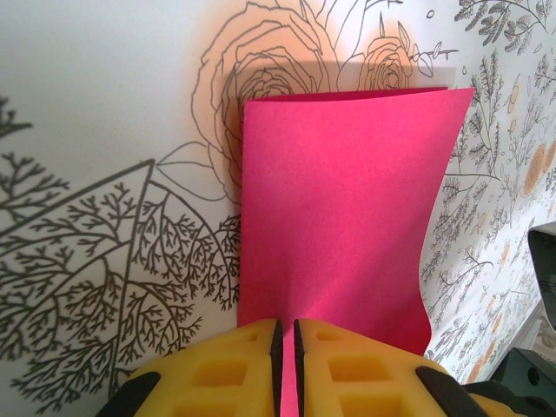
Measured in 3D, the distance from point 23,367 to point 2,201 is 2.8 centimetres.
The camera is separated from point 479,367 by 33.4 centimetres.
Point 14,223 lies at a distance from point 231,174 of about 3.7 centimetres.
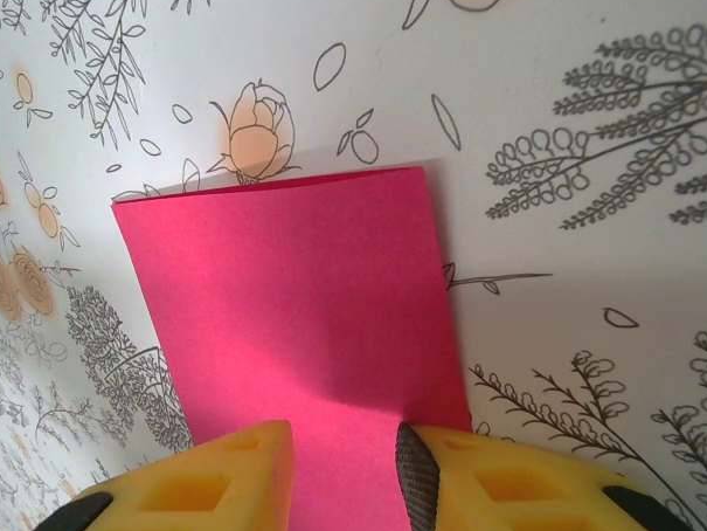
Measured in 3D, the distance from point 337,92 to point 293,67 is 1.0 centimetres.
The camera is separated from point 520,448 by 7.5 centimetres.
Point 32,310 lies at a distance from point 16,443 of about 16.0 centimetres.
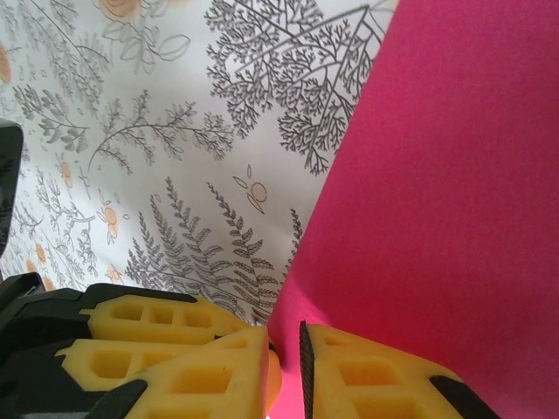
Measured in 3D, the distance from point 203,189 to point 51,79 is 14.4 centimetres.
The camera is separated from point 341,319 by 10.7 centimetres.
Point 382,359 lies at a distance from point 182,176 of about 11.5 centimetres.
